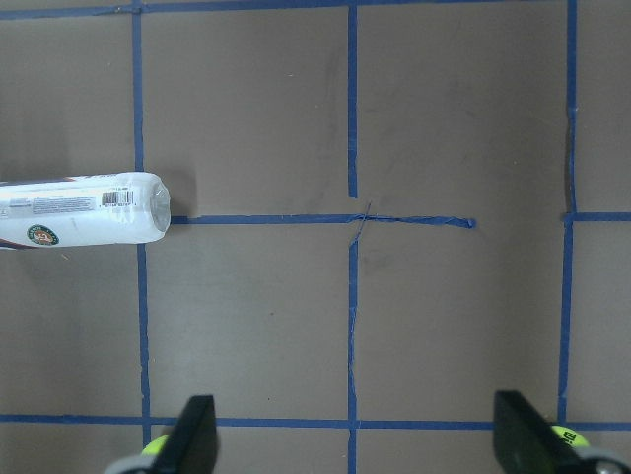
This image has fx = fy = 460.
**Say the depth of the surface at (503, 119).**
Roughly 50.1 cm from the viewpoint.

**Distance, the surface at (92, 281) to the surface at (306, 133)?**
I'd say 30.3 cm.

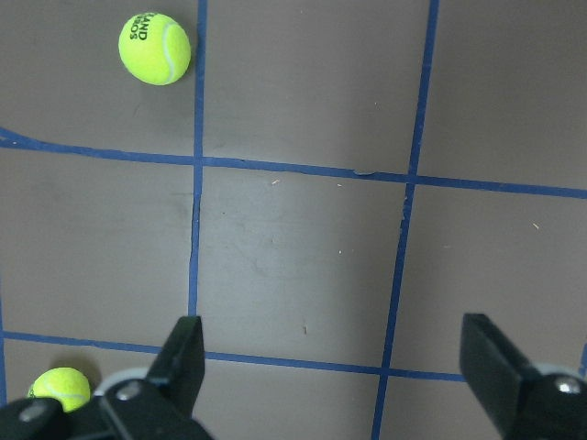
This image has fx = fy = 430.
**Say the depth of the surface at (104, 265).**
Roughly 50.5 cm from the viewpoint.

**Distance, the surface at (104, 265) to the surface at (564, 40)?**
I'd say 56.3 cm.

